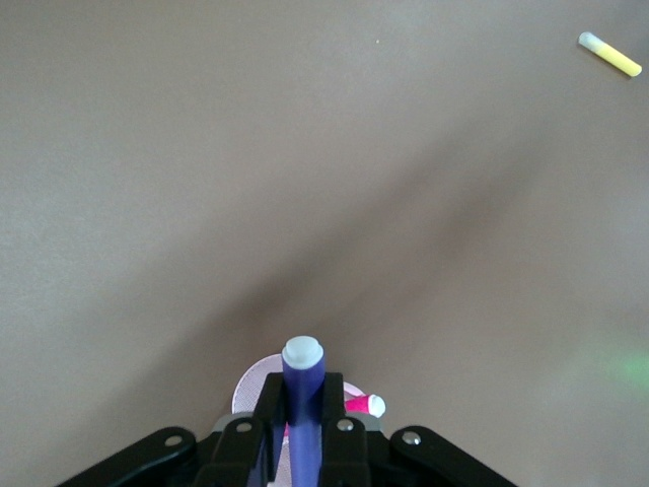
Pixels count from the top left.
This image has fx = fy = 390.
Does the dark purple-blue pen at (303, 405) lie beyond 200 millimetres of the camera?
No
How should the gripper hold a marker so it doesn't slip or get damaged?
Firmly but gently, around the barrel
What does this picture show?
A black gripper holds a purple-blue marker-like object with a pale end above a round pale item and a pink marker-like object, while a yellow one lies apart on a plain greyish surface.
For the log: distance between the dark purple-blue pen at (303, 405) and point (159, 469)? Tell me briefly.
My estimate is 57 millimetres.
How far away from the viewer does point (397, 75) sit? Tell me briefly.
It's roughly 414 millimetres from the lens.
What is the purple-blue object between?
The two black gripper fingers
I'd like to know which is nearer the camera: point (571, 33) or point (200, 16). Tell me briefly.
Point (200, 16) sits closer.
